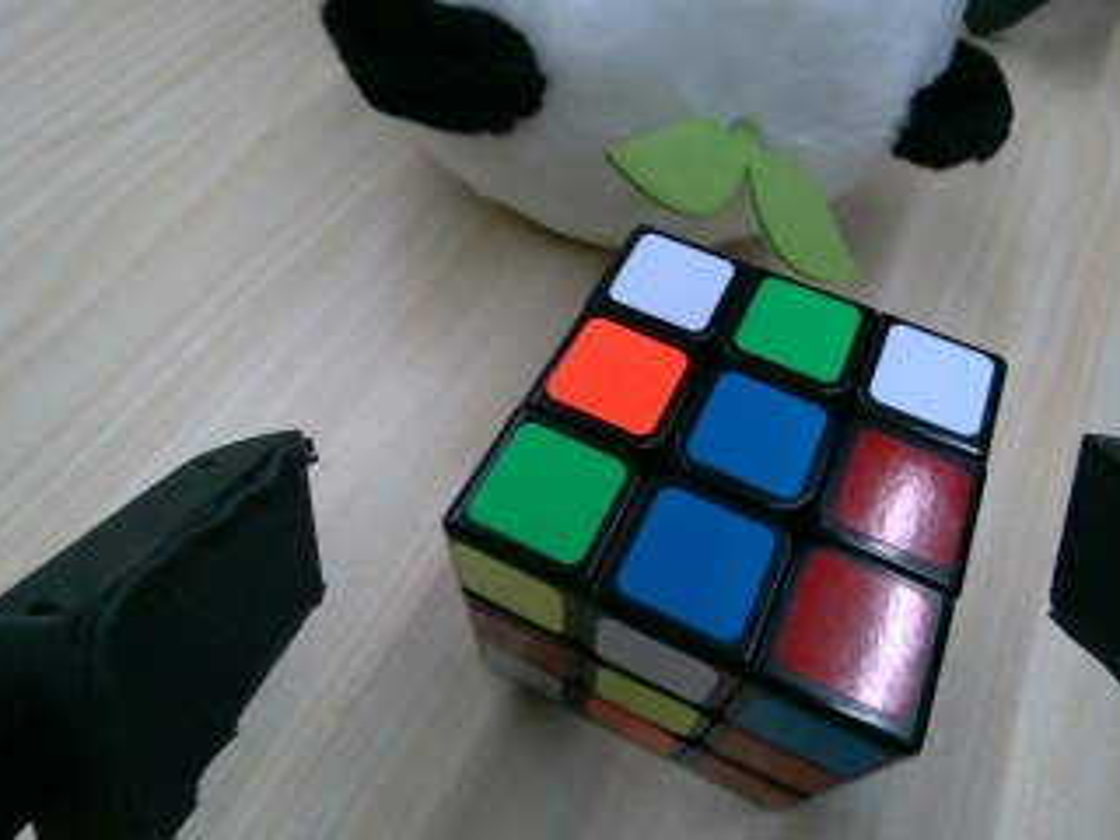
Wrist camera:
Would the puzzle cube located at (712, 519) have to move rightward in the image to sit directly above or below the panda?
no
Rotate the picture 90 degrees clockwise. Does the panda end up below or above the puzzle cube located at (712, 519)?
above
